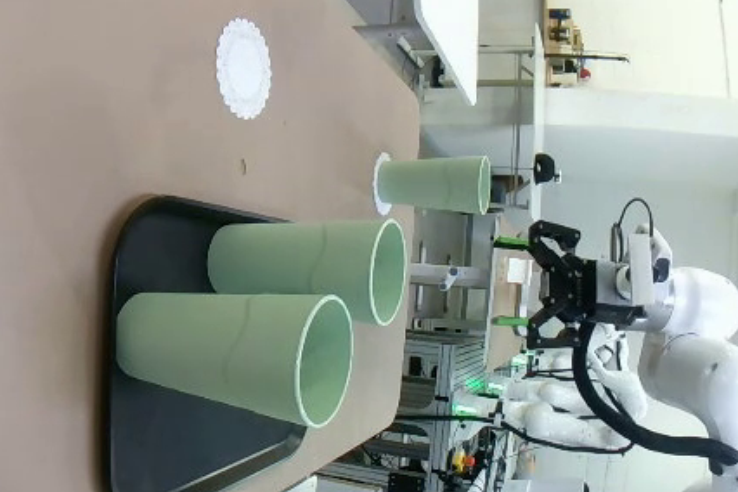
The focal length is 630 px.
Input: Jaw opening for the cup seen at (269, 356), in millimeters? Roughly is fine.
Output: Around 71 millimetres.
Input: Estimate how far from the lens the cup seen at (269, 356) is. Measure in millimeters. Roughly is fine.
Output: Around 372 millimetres.
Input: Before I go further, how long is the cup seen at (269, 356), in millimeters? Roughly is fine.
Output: Around 170 millimetres.
